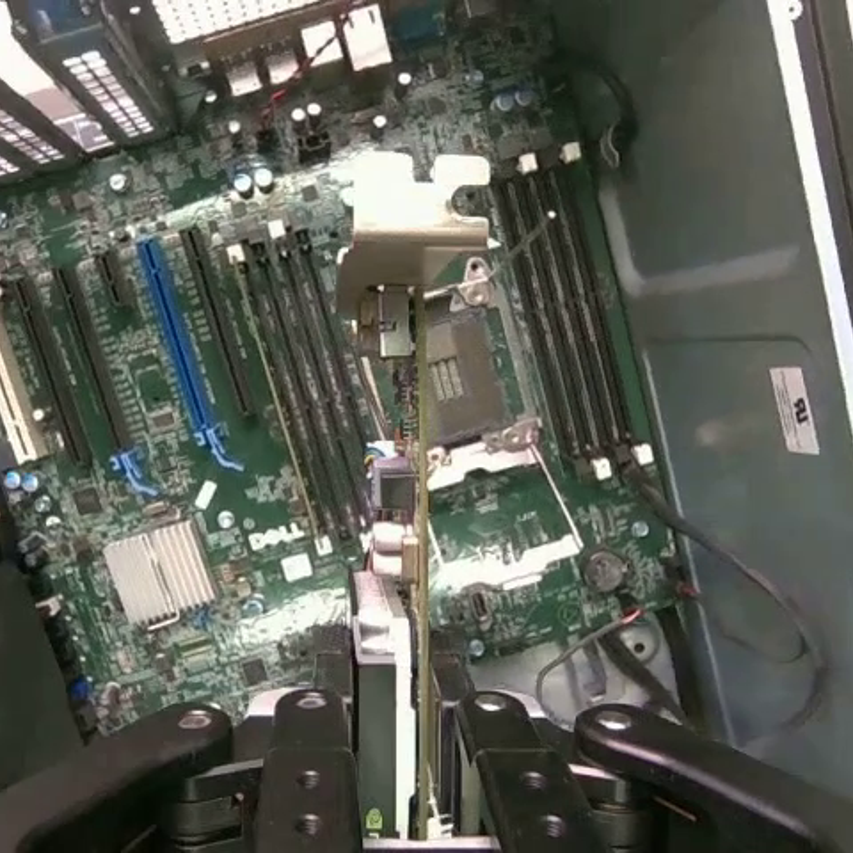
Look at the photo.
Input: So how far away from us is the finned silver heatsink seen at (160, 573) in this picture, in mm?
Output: Estimated at 333 millimeters.
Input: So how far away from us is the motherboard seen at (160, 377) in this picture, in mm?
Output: Estimated at 331 millimeters.
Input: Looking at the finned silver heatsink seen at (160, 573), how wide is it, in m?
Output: Around 0.04 meters across.
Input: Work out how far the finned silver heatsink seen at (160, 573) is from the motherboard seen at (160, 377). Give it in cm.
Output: I get 9 centimeters.
